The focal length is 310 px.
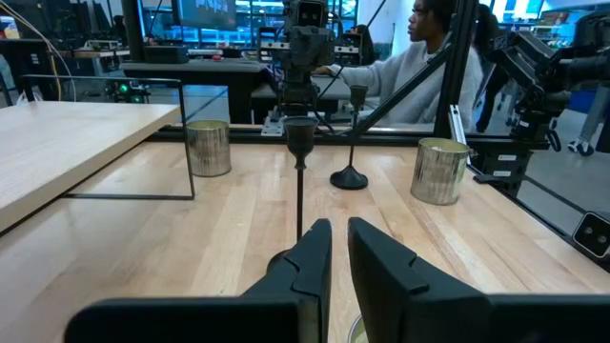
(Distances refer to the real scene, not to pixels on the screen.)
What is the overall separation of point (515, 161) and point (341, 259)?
0.684 meters

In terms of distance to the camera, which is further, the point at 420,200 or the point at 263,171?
the point at 263,171

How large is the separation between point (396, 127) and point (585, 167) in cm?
284.0

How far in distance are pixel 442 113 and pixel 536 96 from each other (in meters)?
0.213

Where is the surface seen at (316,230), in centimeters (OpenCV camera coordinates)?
(0.3, 1.7, 9.3)

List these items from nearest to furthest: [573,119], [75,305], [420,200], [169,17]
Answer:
[75,305] → [420,200] → [169,17] → [573,119]

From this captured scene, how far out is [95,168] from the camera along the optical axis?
0.244 metres

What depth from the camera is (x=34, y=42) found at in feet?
12.298

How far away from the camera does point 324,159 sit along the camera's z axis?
67.4 centimetres

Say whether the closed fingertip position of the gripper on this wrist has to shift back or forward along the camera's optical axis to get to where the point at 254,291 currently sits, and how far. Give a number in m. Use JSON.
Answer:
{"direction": "back", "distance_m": 0.049}

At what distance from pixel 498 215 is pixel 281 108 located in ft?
1.678

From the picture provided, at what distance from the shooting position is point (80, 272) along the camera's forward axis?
1.089 ft

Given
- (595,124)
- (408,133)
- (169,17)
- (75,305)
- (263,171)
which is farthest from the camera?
(595,124)

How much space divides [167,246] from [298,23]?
398 millimetres

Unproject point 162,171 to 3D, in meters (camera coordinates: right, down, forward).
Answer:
(-0.275, -0.007, 0.583)

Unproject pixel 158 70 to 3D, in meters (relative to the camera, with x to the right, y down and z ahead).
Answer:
(-0.509, -0.358, 1.048)

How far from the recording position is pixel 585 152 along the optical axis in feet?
9.763

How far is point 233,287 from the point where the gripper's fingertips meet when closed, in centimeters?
24.8

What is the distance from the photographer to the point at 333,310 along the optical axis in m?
0.298

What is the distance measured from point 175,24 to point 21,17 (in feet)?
13.449

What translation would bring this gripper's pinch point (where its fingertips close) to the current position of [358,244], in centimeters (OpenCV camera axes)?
(0.5, 0.1, -2.1)

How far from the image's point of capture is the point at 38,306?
290 millimetres

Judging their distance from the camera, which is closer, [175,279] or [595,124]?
[175,279]

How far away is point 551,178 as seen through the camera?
2436 millimetres

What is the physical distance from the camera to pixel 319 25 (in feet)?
1.663

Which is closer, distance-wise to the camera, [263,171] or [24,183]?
[24,183]

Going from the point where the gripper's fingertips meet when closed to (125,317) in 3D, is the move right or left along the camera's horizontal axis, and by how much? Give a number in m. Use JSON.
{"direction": "left", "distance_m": 0.031}
